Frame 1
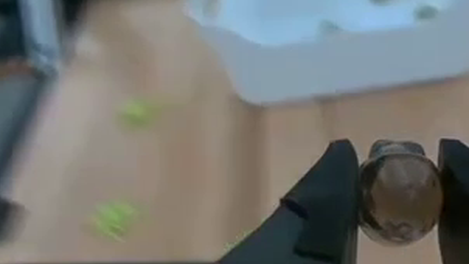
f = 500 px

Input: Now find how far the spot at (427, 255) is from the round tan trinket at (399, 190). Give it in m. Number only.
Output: 0.190
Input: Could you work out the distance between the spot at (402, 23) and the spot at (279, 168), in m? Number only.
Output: 0.118
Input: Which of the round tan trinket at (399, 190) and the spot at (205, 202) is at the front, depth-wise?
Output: round tan trinket at (399, 190)
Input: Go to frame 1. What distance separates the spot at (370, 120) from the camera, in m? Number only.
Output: 0.326
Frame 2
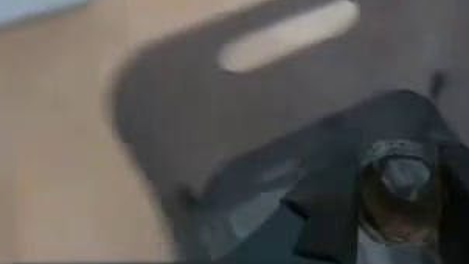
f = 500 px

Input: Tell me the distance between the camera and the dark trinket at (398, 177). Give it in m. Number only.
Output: 0.090
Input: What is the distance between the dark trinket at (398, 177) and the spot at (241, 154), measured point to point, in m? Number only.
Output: 0.154
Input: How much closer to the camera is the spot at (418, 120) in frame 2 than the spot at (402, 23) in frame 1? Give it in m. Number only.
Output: 0.064
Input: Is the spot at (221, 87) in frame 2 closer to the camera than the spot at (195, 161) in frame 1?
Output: Yes
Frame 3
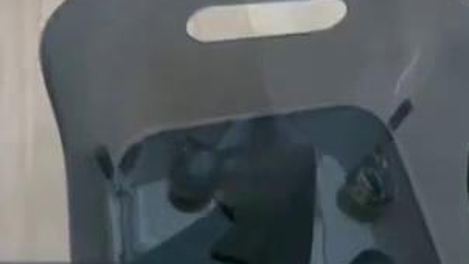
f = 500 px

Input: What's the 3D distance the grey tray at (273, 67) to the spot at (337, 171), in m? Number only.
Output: 0.055
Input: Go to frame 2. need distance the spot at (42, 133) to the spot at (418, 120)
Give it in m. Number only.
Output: 0.182
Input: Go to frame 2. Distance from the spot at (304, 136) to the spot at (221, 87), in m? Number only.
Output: 0.060
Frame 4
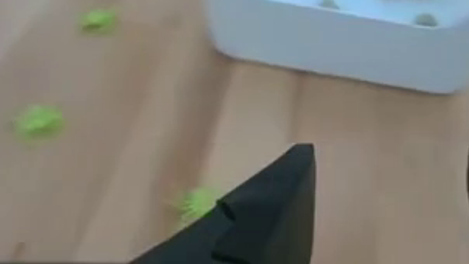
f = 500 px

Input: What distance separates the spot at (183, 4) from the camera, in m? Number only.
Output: 0.379
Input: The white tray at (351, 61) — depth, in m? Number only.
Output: 0.310
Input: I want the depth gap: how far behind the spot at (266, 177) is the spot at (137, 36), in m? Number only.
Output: 0.267
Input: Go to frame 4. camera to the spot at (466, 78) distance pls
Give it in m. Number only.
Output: 0.301
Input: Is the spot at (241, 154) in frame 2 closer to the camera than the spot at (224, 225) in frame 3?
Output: No
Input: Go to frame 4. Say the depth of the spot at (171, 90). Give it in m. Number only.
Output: 0.324
